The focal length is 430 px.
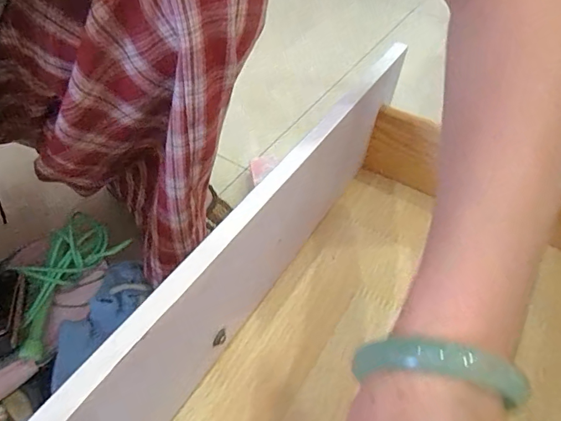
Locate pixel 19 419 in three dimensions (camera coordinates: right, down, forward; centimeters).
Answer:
(-23.6, 18.9, 37.2)

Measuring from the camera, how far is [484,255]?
0.551 ft

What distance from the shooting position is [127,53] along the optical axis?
0.22 meters

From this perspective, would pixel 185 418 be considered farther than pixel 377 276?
No

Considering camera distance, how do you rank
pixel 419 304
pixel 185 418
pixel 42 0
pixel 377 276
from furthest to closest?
pixel 377 276, pixel 185 418, pixel 42 0, pixel 419 304

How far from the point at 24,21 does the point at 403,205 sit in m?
0.32

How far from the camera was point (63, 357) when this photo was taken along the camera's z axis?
14.90 inches

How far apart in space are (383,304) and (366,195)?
11.5 cm

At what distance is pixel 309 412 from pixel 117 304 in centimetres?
21.4

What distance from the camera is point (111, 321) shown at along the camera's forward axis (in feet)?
1.26

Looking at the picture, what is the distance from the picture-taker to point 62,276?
409mm

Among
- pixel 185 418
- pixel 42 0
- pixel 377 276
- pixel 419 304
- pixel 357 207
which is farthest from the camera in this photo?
pixel 357 207

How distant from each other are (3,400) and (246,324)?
258 mm

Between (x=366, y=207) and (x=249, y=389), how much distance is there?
0.20 m

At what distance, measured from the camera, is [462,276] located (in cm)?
17.0

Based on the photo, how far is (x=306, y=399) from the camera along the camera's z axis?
0.27 metres

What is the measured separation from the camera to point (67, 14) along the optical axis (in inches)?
8.42

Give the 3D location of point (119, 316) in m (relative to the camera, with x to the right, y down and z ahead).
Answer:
(-0.150, 0.099, 0.389)

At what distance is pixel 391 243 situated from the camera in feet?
1.21

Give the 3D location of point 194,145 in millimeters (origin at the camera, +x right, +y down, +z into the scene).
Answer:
(-55, -41, 269)

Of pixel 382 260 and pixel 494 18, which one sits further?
pixel 382 260

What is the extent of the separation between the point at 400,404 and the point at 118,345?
112 mm

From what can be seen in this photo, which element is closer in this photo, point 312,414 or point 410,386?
point 410,386
